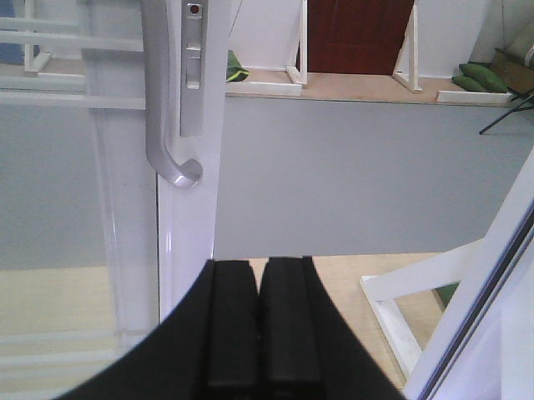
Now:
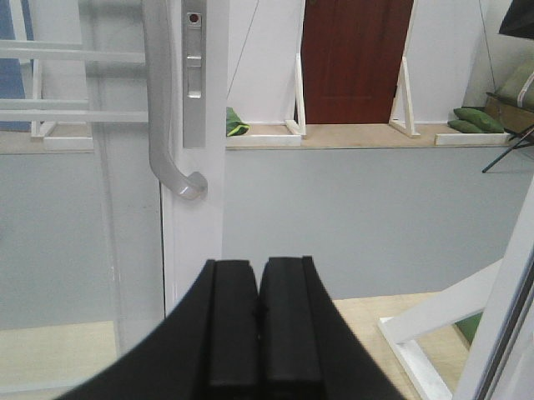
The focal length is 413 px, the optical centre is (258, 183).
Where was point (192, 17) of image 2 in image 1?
[192, 8]
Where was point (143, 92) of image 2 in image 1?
[140, 82]
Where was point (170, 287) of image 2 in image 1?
[164, 261]
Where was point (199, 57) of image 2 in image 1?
[199, 48]
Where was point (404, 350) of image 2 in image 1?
[381, 307]
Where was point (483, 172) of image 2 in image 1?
[480, 133]
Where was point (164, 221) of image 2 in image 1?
[159, 203]
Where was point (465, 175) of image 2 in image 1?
[462, 135]
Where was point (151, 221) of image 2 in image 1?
[146, 203]
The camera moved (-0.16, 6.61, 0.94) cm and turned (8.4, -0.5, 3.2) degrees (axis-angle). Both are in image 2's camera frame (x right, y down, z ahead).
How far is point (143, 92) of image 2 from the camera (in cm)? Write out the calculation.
Match in image 1: (140, 82)
Lens distortion: small
With the camera's turn undone = (140, 82) rotated by (-8.4, 0.5, -3.2) degrees = (143, 151)
Disparity in y = 151 − 92 = 59 px
Pixels from centre = 151 − 183 = -32 px
Depth = (focal length × move down − pixels from centre × move ahead) / disparity = (413 × 6.61 − (-32) × 0.94) / 59 = (2729.93 − (-30.08)) / 59 = 2760.01 / 59 = 46.8 cm
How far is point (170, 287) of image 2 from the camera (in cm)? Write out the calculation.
Match in image 1: (164, 261)
Lens distortion: small
With the camera's turn undone = (164, 261) rotated by (-8.4, 0.5, -3.2) degrees = (170, 331)
Disparity in y = 331 − 287 = 44 px
Pixels from centre = 331 − 183 = 148 px
Depth = (focal length × move down − pixels from centre × move ahead) / disparity = (413 × 6.61 − 148 × 0.94) / 44 = (2729.93 − 139.12) / 44 = 2590.81 / 44 = 58.9 cm
